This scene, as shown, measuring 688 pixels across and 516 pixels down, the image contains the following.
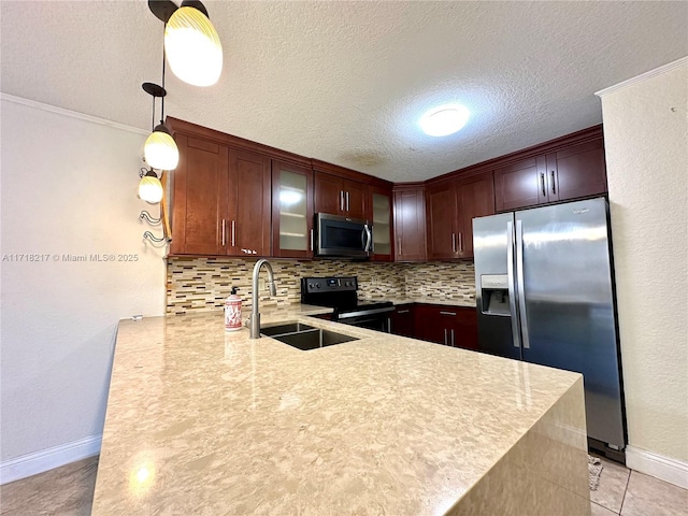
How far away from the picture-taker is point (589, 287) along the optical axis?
178 cm

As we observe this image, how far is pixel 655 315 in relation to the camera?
1598 mm

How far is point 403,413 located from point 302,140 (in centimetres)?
220

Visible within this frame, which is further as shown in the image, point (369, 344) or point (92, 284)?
point (92, 284)

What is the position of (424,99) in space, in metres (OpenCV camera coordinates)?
(0.50, -0.99, 1.82)

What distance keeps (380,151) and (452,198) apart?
3.56ft

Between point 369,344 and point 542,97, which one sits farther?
point 542,97

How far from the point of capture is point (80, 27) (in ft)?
4.21

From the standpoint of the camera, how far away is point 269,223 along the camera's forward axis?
2.48 meters

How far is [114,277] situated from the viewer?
82.7 inches

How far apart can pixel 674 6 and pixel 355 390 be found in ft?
6.50

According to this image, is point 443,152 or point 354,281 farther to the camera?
point 354,281

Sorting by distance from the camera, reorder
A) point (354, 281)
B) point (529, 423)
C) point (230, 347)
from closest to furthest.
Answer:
point (529, 423), point (230, 347), point (354, 281)

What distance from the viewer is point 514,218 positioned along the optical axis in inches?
83.4

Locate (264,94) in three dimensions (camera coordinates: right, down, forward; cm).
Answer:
(-48, -99, 175)

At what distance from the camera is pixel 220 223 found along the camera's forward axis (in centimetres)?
224

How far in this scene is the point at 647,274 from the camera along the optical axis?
5.35 ft

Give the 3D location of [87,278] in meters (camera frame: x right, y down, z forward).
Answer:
(-1.77, 0.14, 2.01)

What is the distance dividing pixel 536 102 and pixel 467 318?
1.93 m

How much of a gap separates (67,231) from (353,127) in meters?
2.09

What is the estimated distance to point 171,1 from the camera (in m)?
1.15

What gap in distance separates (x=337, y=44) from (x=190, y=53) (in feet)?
2.76

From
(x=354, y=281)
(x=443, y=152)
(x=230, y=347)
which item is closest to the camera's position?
(x=230, y=347)
